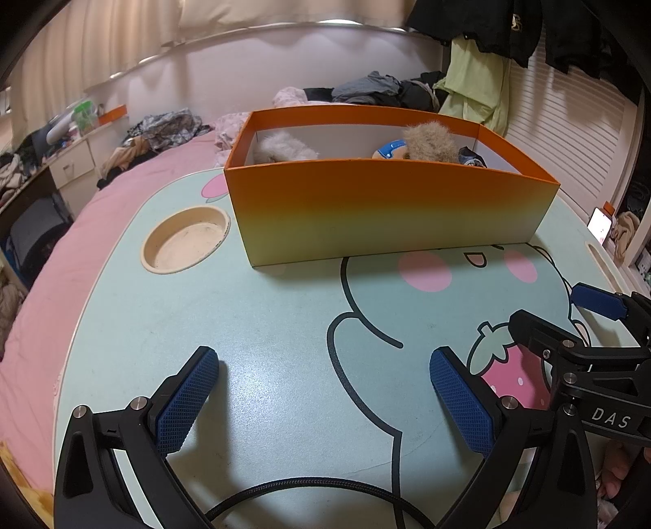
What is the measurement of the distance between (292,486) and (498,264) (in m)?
0.188

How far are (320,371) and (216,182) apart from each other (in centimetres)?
21.2

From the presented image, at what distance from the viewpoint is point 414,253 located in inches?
6.27

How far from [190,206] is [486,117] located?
1.102m

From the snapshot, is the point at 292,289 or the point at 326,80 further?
the point at 326,80

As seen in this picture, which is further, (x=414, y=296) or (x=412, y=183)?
(x=414, y=296)

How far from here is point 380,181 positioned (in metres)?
0.113

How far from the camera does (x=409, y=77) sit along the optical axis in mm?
1004

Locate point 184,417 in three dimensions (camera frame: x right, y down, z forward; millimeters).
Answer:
(-51, 51, 70)

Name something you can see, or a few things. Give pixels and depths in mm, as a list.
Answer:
- orange box (383, 208): 126 mm
- table (265, 326): 124 mm
- white fluffy toy (285, 149): 178 mm

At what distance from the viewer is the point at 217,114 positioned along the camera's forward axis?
3.485ft

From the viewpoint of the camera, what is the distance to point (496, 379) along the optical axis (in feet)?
0.330

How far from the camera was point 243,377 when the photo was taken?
106 millimetres

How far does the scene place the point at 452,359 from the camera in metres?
0.090

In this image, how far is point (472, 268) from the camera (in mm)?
152

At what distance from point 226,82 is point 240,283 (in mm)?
1373

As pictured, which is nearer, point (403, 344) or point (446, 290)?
point (403, 344)

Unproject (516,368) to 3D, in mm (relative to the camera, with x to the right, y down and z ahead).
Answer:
(107, 51, 103)
